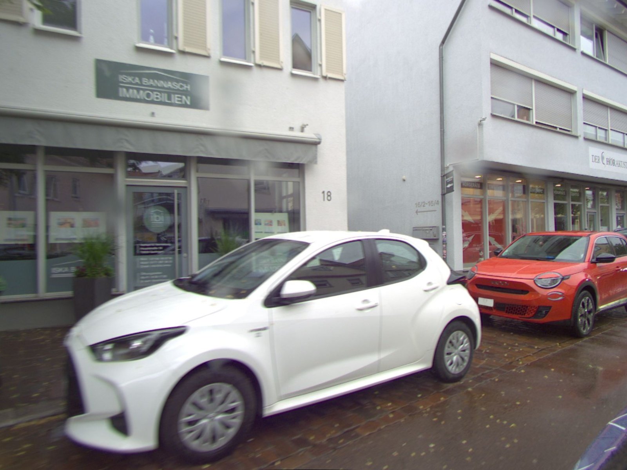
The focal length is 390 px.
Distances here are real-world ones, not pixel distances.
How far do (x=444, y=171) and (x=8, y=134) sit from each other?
951 centimetres

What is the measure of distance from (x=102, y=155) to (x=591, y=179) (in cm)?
1574

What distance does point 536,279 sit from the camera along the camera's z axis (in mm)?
5669

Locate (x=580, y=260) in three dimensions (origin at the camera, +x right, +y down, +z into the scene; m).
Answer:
(4.00, 0.37, 5.90)

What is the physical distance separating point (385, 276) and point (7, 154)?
7.45 meters

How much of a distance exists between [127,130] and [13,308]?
10.0 feet

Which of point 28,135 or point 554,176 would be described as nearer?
point 28,135

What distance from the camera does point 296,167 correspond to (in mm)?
8220

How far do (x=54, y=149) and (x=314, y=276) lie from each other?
5258 millimetres

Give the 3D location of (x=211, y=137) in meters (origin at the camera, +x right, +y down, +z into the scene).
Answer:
(-1.79, -1.64, 6.78)

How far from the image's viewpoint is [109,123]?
240 inches

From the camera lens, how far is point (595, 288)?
5950mm

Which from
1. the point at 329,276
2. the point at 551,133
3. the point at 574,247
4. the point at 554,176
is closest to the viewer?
the point at 329,276

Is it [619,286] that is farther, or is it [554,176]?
[554,176]

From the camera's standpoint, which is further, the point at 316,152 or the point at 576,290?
the point at 316,152

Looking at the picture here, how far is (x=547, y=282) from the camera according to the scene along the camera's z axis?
5.65m

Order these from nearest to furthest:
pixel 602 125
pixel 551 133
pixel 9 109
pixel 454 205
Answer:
pixel 9 109
pixel 454 205
pixel 551 133
pixel 602 125

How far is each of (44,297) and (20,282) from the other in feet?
1.42

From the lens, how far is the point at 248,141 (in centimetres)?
704

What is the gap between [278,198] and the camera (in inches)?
445

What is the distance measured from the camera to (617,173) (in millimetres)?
13743

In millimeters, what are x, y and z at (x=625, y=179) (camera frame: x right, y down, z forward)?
(11684, -2009, 14708)

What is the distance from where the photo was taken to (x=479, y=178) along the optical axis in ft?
42.0
